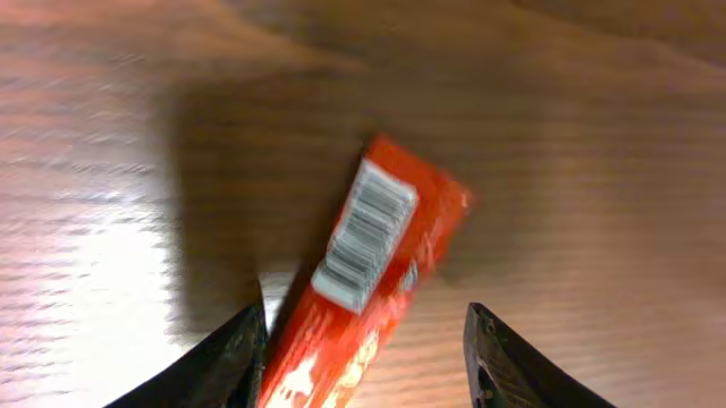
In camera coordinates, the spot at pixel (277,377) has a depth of nine centimetres.
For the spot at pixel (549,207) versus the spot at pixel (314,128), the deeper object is the spot at pixel (549,207).
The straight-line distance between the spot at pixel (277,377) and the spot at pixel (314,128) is six centimetres.
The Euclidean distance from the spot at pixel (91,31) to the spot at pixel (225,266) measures six centimetres.
